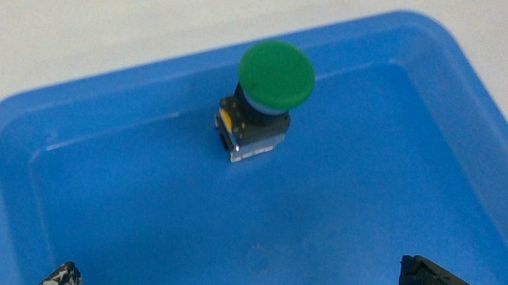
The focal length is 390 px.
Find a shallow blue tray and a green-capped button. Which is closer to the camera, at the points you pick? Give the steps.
Shallow blue tray: pixel (253, 268), depth ≈ 23.1 cm
Green-capped button: pixel (276, 73), depth ≈ 18.6 cm
Depths: 18.6 < 23.1
Closer to the camera: green-capped button
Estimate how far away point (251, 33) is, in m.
0.28
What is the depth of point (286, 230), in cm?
24.1
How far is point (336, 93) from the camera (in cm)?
27.9
